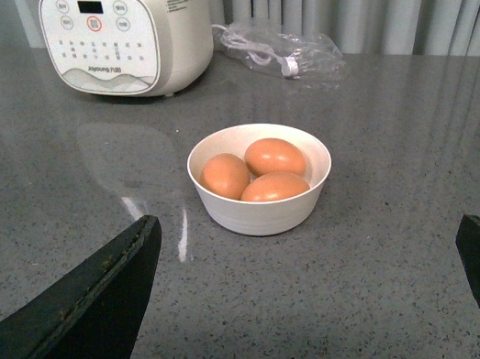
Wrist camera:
Operator: can u tell if the bowl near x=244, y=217 is left or right of gripper
Tell me briefly.
Robot: Easy: left.
Operator: Give me the side offset to the brown egg near x=276, y=185, measured from the fingertips. Tell me briefly.
Robot: 0.5 cm left, approximately.
Operator: Report the depth value at the brown egg near x=276, y=185. Tell me briefly.
Robot: Roughly 27.6 cm from the viewpoint.
Operator: Along the gripper's axis, how far is the bowl ahead of the jaws? Tell me briefly.
Robot: I'd say 12.8 cm.
